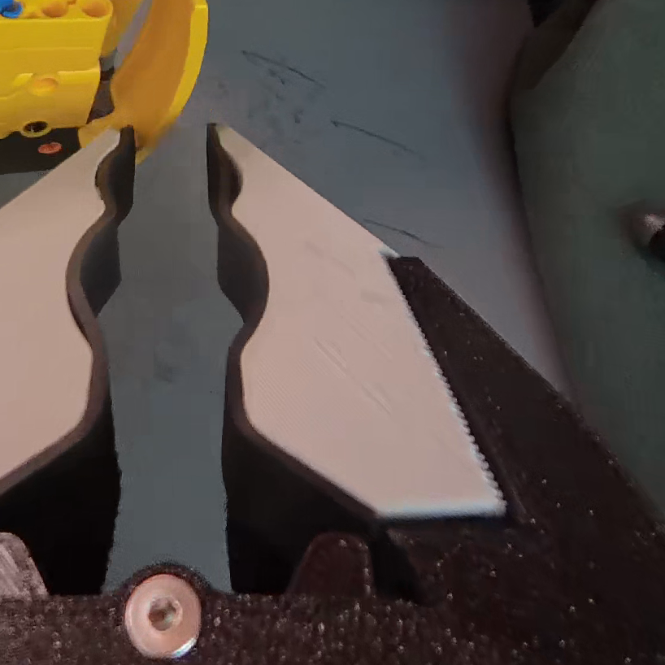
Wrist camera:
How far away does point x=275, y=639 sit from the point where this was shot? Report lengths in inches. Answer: It's roughly 2.2 inches from the lens.
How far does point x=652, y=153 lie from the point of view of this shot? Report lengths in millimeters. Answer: It's about 220 millimeters away.
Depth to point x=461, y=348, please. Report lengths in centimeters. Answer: Looks like 9.0 centimeters.
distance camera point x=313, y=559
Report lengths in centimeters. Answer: Roughly 6.6 centimeters.
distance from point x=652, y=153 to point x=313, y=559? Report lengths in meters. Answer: Estimated: 0.198 meters.
